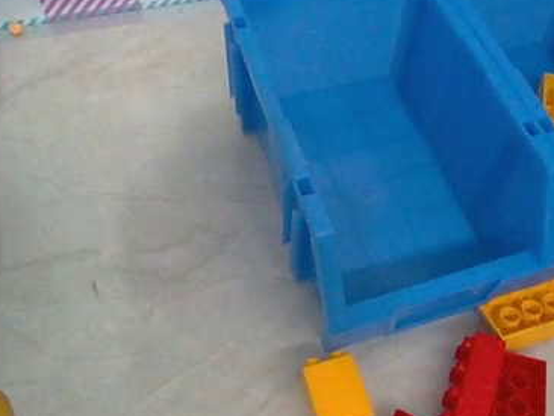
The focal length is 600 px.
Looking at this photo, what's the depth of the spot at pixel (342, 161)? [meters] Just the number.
0.465

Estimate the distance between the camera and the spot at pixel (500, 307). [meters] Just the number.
0.383

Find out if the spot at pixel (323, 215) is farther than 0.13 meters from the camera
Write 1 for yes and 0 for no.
1

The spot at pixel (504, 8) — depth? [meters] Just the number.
0.484

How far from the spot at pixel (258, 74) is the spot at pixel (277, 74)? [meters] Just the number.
0.109

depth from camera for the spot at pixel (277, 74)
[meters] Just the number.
0.472

